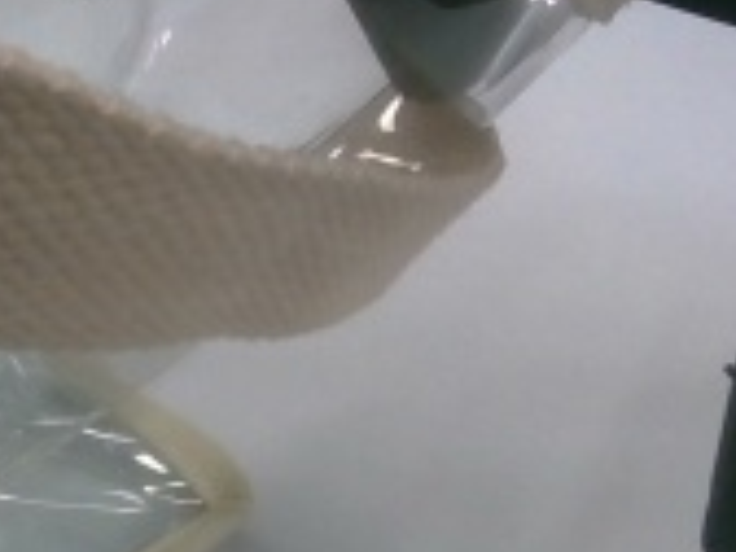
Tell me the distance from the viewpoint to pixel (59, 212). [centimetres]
6.1
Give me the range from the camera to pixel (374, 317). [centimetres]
28.4
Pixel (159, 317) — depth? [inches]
3.0
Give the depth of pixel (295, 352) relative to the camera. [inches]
10.3
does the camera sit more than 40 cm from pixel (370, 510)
no
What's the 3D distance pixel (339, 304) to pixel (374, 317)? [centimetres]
18.3
